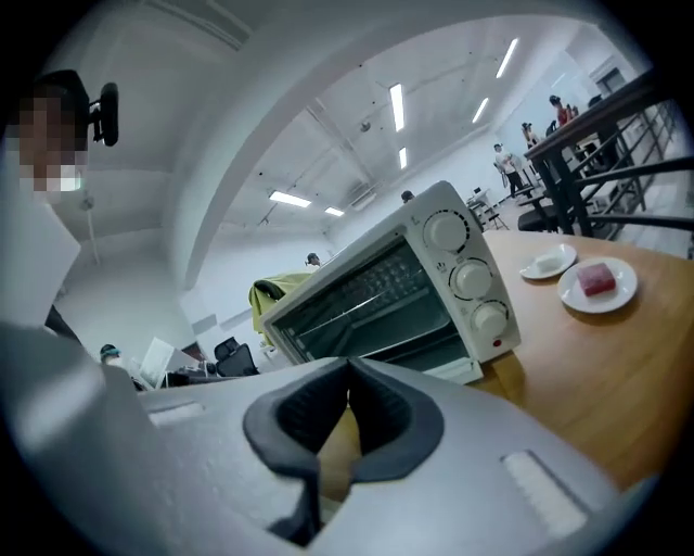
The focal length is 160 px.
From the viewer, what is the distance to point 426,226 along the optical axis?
0.182 metres

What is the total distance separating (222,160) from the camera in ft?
3.176

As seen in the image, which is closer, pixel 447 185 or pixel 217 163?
pixel 447 185

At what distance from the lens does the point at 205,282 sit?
2.285 meters

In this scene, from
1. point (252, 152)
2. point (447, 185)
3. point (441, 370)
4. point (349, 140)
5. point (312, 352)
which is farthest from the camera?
point (349, 140)

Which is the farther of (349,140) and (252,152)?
(349,140)

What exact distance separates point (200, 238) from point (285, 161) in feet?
7.177

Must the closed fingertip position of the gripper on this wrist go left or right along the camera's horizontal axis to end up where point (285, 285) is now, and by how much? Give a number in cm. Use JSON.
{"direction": "left", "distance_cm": 23.8}

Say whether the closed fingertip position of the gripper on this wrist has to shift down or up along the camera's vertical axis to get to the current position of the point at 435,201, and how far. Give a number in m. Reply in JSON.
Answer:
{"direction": "up", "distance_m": 0.144}

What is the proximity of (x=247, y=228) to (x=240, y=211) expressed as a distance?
1.917 feet

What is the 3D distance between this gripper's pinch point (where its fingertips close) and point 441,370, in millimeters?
215

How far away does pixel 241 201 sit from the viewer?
275.6 cm

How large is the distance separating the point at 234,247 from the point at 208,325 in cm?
172.9

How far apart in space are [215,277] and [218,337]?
1.063 m

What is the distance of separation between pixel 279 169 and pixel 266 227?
1672 mm

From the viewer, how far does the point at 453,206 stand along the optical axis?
0.530 ft

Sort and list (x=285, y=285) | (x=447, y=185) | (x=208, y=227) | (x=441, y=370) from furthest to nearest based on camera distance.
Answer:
(x=208, y=227), (x=285, y=285), (x=441, y=370), (x=447, y=185)

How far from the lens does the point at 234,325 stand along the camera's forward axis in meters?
2.479

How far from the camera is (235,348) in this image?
1.750m

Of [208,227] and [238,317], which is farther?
[238,317]

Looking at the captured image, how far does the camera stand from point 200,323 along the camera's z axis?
195.7 cm

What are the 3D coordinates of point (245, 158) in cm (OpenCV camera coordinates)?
(-80.9, -95.4, 99.2)

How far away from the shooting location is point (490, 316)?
172 millimetres

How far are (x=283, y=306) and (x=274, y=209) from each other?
4.058 meters

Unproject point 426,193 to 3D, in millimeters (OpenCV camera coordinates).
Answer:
(93, -101, 171)

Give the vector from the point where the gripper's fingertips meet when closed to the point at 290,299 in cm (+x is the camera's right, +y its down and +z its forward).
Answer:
(-10.1, -1.6, 18.7)

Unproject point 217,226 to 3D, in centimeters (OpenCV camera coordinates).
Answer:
(-139.1, -56.1, 142.9)
